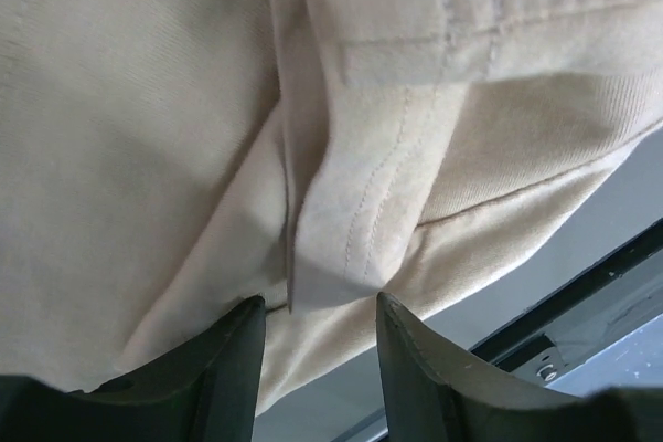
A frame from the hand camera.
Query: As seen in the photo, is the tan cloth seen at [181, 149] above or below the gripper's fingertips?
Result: above
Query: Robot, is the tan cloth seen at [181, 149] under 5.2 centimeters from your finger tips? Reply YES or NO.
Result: NO
